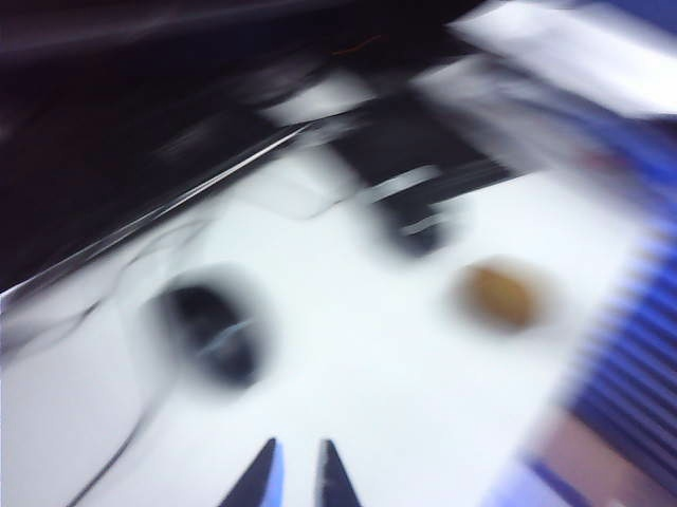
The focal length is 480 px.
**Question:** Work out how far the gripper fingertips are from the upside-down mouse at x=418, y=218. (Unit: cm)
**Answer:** roughly 37.4 cm

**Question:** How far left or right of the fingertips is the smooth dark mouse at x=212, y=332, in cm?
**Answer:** 9.2 cm to the left

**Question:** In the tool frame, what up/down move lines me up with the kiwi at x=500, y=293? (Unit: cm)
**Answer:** 15.2 cm down

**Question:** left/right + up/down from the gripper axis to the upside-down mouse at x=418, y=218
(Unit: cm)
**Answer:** 7.3 cm to the right, then 11.0 cm down

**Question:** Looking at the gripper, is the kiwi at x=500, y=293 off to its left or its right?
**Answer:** right

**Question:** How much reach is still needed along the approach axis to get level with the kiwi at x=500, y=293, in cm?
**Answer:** roughly 28.5 cm

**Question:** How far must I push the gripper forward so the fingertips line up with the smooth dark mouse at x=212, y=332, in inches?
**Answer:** roughly 8.5 in

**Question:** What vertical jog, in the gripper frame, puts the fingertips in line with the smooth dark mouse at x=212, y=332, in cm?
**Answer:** 14.2 cm down

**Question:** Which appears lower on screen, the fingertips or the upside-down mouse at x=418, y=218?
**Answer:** the fingertips

